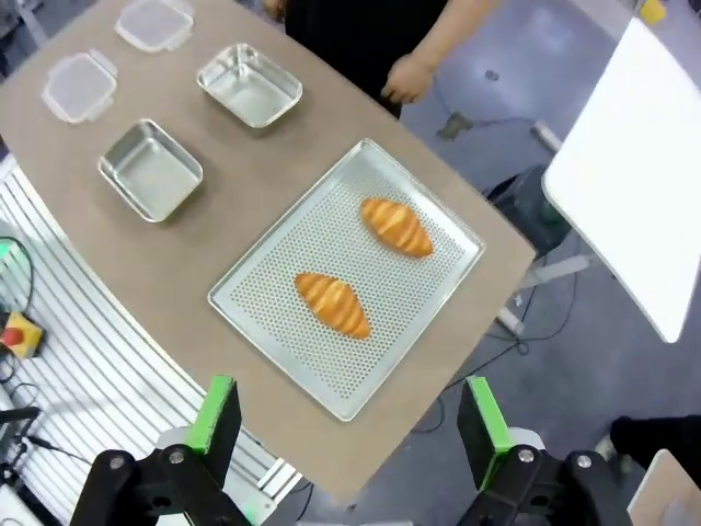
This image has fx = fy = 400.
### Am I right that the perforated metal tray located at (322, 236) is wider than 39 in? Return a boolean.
False

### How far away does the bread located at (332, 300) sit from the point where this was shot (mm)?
Estimated at 605 mm.

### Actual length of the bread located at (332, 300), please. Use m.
That's around 0.121 m.

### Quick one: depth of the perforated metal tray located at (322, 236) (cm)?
It's 67.0 cm away.

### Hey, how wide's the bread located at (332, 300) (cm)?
About 6.8 cm.

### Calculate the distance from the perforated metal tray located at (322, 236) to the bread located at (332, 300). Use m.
That's roughly 0.125 m.

